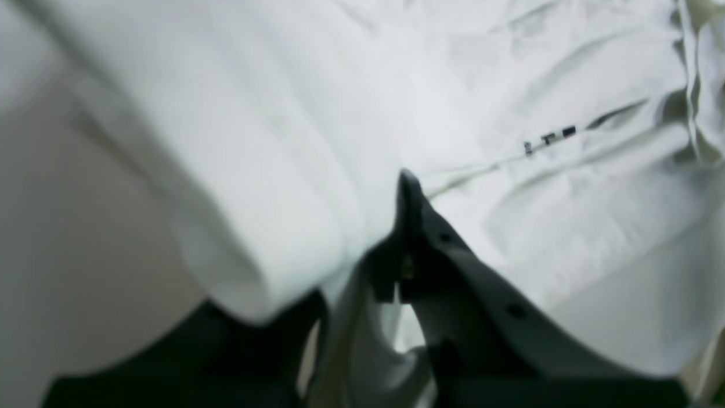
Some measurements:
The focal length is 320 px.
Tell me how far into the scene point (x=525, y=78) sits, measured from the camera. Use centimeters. 19.0
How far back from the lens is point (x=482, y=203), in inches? 7.2
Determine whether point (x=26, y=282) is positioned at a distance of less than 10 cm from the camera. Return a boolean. False
